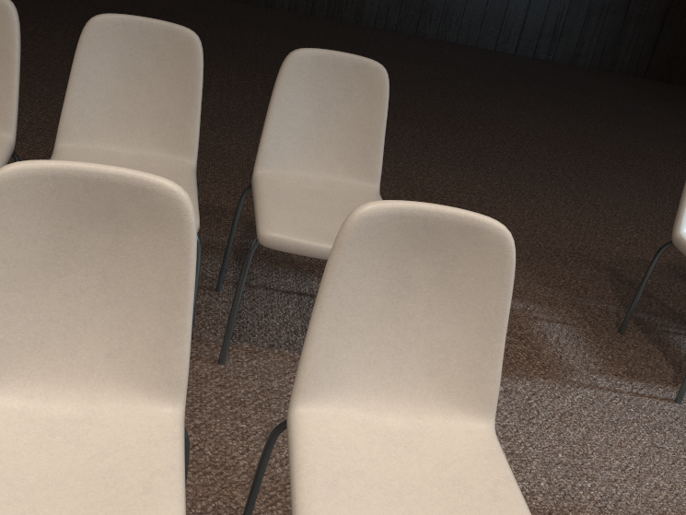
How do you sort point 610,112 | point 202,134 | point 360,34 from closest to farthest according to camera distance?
point 202,134
point 610,112
point 360,34

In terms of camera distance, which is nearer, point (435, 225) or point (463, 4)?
point (435, 225)

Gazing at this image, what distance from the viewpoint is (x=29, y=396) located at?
5.01 feet

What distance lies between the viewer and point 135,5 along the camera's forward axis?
20.8 feet

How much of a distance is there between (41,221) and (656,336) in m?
2.58

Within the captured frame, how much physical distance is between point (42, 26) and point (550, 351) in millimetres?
4023

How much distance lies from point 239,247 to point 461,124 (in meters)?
2.60

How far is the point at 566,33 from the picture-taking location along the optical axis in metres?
7.97

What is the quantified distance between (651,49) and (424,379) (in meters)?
7.55

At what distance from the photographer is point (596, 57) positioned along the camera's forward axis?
8142mm

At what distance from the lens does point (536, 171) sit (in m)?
4.79

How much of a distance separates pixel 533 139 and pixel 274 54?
6.59ft

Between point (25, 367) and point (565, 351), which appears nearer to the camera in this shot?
point (25, 367)

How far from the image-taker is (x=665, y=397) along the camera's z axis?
290 cm

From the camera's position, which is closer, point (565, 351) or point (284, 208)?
point (284, 208)

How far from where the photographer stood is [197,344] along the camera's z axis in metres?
2.58

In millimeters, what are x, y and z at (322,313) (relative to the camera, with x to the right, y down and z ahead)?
(-39, 107, 1613)

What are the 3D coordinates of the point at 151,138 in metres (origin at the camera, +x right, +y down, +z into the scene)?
(-0.61, -0.38, 2.57)

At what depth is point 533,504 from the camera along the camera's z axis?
2287mm

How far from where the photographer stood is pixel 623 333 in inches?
128

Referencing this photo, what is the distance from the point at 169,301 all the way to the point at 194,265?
8cm

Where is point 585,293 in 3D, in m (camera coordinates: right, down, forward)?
(1.03, 0.15, 3.48)

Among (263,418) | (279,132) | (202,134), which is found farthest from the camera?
(202,134)
